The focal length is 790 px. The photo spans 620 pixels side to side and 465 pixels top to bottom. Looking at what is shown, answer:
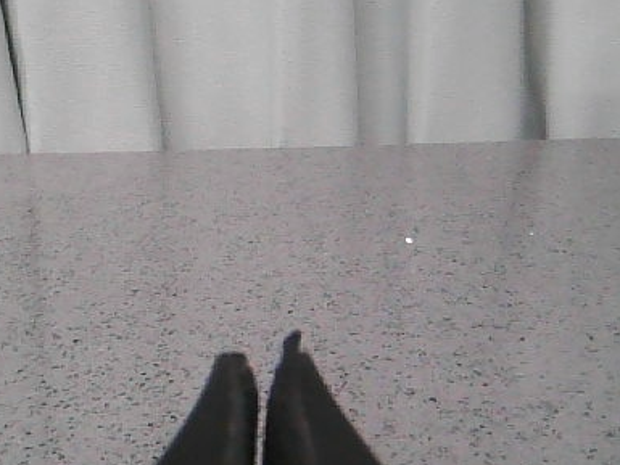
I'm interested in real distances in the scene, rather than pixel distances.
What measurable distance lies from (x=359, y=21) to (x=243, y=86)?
0.343ft

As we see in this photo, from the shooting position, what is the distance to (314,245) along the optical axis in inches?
17.74

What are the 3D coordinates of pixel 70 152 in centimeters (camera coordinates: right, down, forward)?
(-19.0, -6.4, 61.7)

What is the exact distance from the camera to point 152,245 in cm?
45.0

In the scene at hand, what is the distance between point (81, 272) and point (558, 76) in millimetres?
424

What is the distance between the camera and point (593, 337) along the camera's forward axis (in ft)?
1.168

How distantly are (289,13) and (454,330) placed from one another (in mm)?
315

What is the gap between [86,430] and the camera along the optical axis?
290 mm

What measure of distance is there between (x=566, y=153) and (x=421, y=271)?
0.259 m

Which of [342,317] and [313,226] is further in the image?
[313,226]

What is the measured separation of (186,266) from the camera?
0.422 metres

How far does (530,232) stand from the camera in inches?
18.53

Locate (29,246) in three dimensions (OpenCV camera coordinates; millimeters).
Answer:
(-160, 8, 449)

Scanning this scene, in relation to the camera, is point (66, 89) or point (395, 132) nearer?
point (66, 89)

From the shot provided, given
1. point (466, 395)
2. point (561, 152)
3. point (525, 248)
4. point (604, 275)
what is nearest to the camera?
point (466, 395)

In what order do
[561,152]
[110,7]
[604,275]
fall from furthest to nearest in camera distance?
[561,152] > [110,7] > [604,275]

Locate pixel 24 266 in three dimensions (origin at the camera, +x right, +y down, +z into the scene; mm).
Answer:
(-154, 18, 423)

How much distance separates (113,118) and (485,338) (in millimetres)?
369

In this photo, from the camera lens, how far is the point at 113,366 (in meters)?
0.330

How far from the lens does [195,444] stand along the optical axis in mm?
87

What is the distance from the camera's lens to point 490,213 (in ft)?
1.636

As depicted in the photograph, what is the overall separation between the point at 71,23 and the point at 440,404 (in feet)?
1.360

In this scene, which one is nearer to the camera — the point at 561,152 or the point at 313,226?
the point at 313,226
